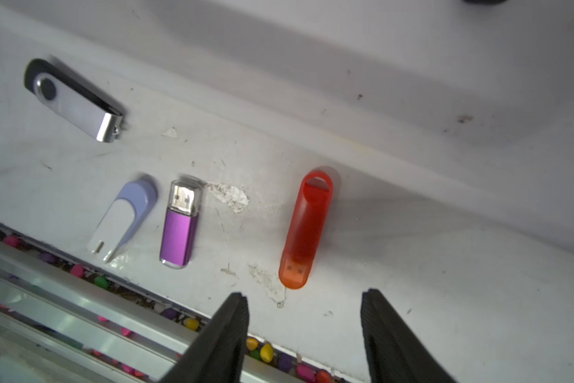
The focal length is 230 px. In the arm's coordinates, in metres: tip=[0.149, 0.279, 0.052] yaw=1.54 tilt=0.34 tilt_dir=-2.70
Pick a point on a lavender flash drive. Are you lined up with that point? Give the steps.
Lavender flash drive: at (122, 220)
Where the gripper would land: (314, 260)
Error right in the image ≈ -0.115 m
Error up in the image ≈ 0.014 m
Image right, in the arm's axes = (cos(yaw), sin(yaw)) = (cos(1.54), sin(1.54)) = (0.031, 1.000)
Image up, in the arm's axes = (-sin(yaw), cos(yaw)) = (-1.000, 0.031)
Move = error right · image right + error up · image up = -0.115 · (0.031, 1.000) + 0.014 · (-1.000, 0.031) = (-0.018, -0.115) m
Target = tip + move = (0.149, 0.279) + (-0.018, -0.115) = (0.131, 0.164) m
Distance to move = √((-0.018)² + (-0.115)²) = 0.116 m
Lined up (within 0.02 m)? 0.116 ≥ 0.02, so no
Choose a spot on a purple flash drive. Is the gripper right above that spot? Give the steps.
Purple flash drive: at (180, 226)
Where the gripper would land: (314, 260)
Error right in the image ≈ -0.078 m
Error up in the image ≈ 0.013 m
Image right, in the arm's axes = (cos(yaw), sin(yaw)) = (cos(1.54), sin(1.54)) = (0.031, 1.000)
Image up, in the arm's axes = (-sin(yaw), cos(yaw)) = (-1.000, 0.031)
Move = error right · image right + error up · image up = -0.078 · (0.031, 1.000) + 0.013 · (-1.000, 0.031) = (-0.015, -0.078) m
Target = tip + move = (0.149, 0.279) + (-0.015, -0.078) = (0.134, 0.201) m
Distance to move = √((-0.015)² + (-0.078)²) = 0.079 m
Lined up (within 0.02 m)? 0.079 ≥ 0.02, so no
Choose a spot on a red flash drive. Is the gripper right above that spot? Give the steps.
Red flash drive: at (307, 230)
Where the gripper would land: (314, 260)
Error right in the image ≈ -0.003 m
Error up in the image ≈ 0.016 m
Image right, in the arm's axes = (cos(yaw), sin(yaw)) = (cos(1.54), sin(1.54)) = (0.031, 1.000)
Image up, in the arm's axes = (-sin(yaw), cos(yaw)) = (-1.000, 0.031)
Move = error right · image right + error up · image up = -0.003 · (0.031, 1.000) + 0.016 · (-1.000, 0.031) = (-0.016, -0.003) m
Target = tip + move = (0.149, 0.279) + (-0.016, -0.003) = (0.133, 0.276) m
Distance to move = √((-0.016)² + (-0.003)²) = 0.016 m
Lined up (within 0.02 m)? 0.016 < 0.02, so yes
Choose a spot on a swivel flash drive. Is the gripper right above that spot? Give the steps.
Swivel flash drive: at (74, 100)
Where the gripper would land: (314, 260)
Error right in the image ≈ -0.133 m
Error up in the image ≈ 0.079 m
Image right, in the arm's axes = (cos(yaw), sin(yaw)) = (cos(1.54), sin(1.54)) = (0.031, 1.000)
Image up, in the arm's axes = (-sin(yaw), cos(yaw)) = (-1.000, 0.031)
Move = error right · image right + error up · image up = -0.133 · (0.031, 1.000) + 0.079 · (-1.000, 0.031) = (-0.083, -0.131) m
Target = tip + move = (0.149, 0.279) + (-0.083, -0.131) = (0.066, 0.148) m
Distance to move = √((-0.083)² + (-0.131)²) = 0.155 m
Lined up (within 0.02 m)? 0.155 ≥ 0.02, so no
